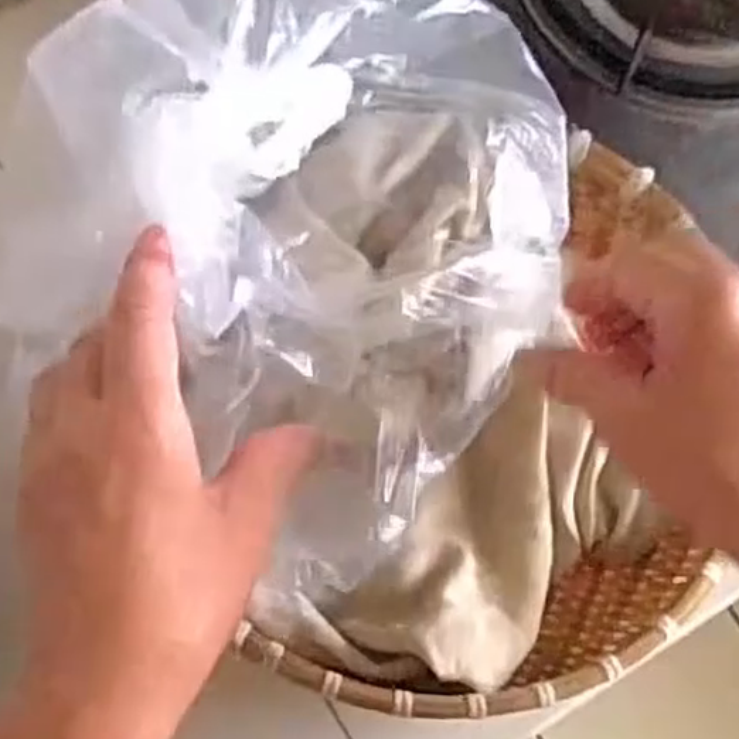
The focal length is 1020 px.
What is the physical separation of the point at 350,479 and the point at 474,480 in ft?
0.229

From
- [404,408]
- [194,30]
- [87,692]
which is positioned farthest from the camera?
[404,408]

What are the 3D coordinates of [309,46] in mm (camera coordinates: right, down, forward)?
(-22, -117, 388)

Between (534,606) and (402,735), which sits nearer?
(534,606)

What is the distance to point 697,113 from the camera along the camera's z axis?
0.630m

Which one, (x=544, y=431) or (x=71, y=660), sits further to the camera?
(x=544, y=431)

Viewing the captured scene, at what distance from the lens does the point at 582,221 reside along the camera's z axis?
54.8cm

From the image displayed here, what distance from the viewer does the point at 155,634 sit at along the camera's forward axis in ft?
0.989

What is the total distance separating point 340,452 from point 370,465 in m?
0.014

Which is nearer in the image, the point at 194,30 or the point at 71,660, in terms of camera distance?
the point at 71,660

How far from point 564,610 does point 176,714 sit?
25.2cm

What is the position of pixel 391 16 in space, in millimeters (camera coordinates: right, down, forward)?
(9, -144, 436)

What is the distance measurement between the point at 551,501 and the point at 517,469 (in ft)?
0.071

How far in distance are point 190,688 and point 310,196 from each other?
23.4 cm

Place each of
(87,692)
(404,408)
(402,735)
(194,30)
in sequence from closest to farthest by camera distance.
1. (87,692)
2. (194,30)
3. (404,408)
4. (402,735)

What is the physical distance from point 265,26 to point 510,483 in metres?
0.216

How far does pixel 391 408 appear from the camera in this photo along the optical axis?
426mm

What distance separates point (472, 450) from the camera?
0.461 meters

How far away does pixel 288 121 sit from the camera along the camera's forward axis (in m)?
0.410

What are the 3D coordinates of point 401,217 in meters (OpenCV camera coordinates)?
(0.014, -0.064, 0.443)

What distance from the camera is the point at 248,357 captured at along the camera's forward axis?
405mm

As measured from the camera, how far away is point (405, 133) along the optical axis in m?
0.458

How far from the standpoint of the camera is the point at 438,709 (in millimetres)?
413
